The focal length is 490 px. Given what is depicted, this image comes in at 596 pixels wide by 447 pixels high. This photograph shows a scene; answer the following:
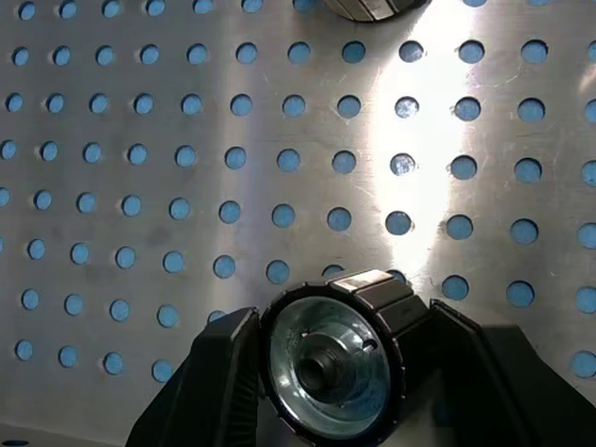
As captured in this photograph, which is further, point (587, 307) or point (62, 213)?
point (62, 213)

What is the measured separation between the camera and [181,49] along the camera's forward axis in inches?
6.00

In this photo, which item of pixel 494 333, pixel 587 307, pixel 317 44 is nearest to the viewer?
pixel 494 333

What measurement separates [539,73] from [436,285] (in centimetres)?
6.0

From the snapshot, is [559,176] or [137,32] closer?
[559,176]

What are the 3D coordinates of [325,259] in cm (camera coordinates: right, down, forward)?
(0.7, 1.0, 13.1)

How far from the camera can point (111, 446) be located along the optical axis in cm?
13.7

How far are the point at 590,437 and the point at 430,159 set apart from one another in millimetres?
80

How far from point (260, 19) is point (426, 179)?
2.73 inches

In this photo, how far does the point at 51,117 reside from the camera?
0.161 m

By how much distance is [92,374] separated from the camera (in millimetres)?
144

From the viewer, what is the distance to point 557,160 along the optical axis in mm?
121

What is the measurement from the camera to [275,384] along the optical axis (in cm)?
10.9

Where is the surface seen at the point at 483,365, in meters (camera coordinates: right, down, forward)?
(0.030, 0.023, 0.076)

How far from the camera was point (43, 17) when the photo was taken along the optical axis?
0.547 ft

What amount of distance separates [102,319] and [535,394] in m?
0.122

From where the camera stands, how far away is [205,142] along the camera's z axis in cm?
14.6
